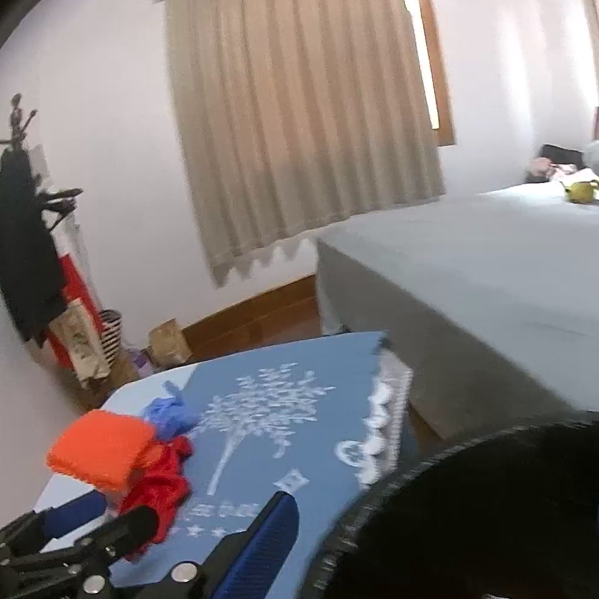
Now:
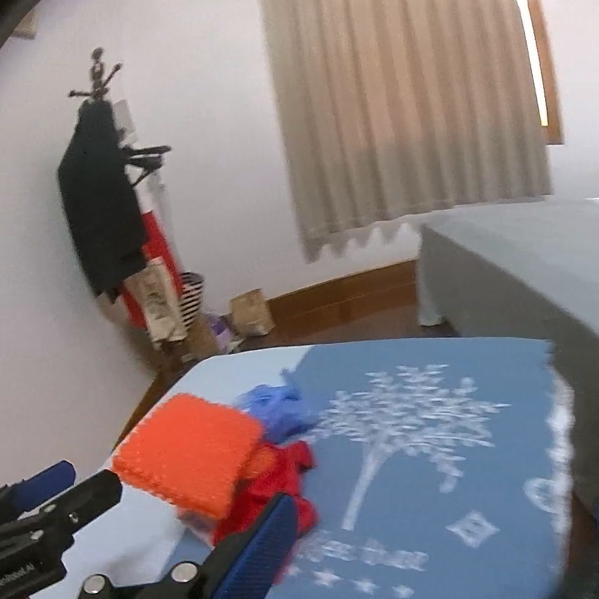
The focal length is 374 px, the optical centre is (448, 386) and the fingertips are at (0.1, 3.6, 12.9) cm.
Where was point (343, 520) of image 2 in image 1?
[208, 489]
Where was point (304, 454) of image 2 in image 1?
[183, 445]
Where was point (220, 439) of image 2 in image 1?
[120, 438]
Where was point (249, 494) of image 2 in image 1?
[144, 478]
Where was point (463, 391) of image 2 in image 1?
[304, 381]
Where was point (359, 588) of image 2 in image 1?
[214, 534]
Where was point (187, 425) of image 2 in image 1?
[97, 430]
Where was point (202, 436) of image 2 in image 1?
[108, 437]
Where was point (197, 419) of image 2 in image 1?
[104, 426]
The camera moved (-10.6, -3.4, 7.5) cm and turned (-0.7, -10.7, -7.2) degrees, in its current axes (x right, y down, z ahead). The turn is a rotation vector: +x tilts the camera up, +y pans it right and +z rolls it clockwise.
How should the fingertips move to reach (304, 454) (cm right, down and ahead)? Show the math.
Same point in image 1: (183, 445)
Lens distortion: noticeable, but triangulation still works here
Corrected for the turn = (183, 445) rotated by (0.7, 10.7, 7.2) degrees = (272, 408)
Shift in y = 408 − 454 = -46 px
Pixels from centre = 408 − 386 = 22 px
Depth = (focal length × move down − pixels from centre × move ahead) ÷ shift = (374 × (-3.4) − 22 × 7.5) ÷ (-46) = (-1271.6 − 165) ÷ (-46) = -1436.6 ÷ (-46) = 31.2 cm
Right of the camera ≈ -12.9 cm
Down from the camera ≈ 6.1 cm
From the fingertips = (right, down, depth) − fingertips = (-12.9, 6.1, 31.2) − (0.1, 3.6, 12.9) = (-13.0, 2.5, 18.3) cm
Would closing now pinch that exact spot? no
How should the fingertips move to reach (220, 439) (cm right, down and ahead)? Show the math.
Same point in image 1: (120, 438)
Lens distortion: too large to triangulate
Depth ≈ 26.7 cm
Right of the camera ≈ -19.0 cm
Down from the camera ≈ 4.4 cm
From the fingertips = (right, down, depth) − fingertips = (-19.0, 4.4, 26.7) − (0.1, 3.6, 12.9) = (-19.1, 0.8, 13.8) cm
Would closing now pinch that exact spot? no
